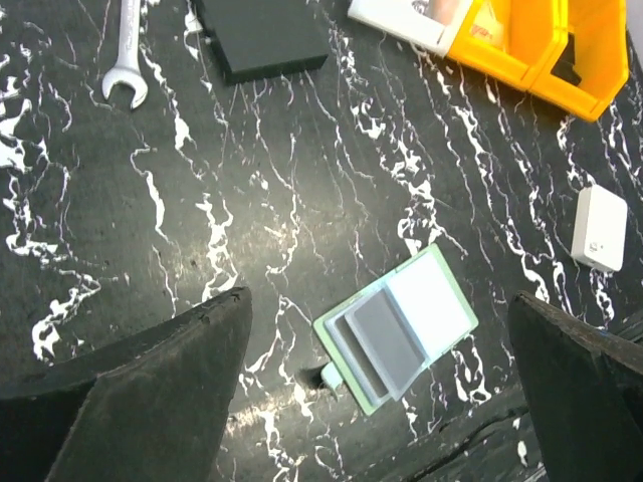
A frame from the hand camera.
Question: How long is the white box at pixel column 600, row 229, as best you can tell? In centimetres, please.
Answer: 11.2 centimetres

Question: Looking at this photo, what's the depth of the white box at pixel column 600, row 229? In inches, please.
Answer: 22.3 inches

